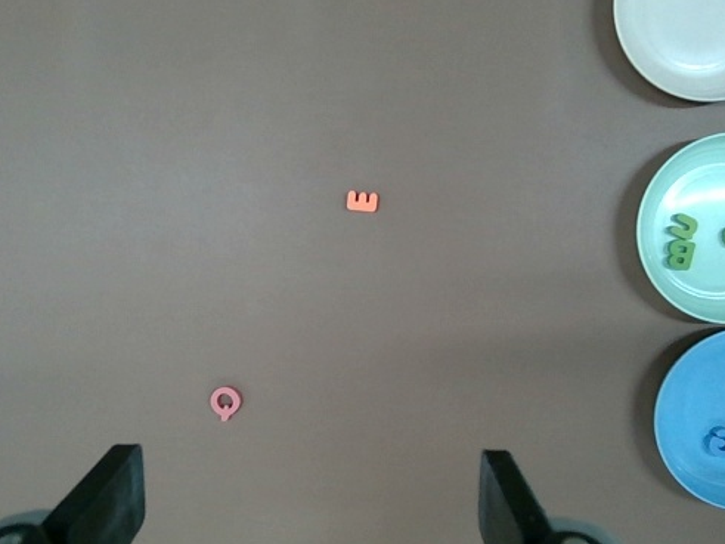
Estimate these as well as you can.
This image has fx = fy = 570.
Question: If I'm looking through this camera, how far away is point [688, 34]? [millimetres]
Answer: 602 millimetres

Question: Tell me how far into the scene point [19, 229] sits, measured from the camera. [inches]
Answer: 24.9 inches

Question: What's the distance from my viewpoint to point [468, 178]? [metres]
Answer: 0.621 metres

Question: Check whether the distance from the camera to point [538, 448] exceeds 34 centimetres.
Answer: yes

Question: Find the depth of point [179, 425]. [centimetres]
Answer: 64.7 centimetres

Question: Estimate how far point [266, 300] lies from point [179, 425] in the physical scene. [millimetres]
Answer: 175 millimetres

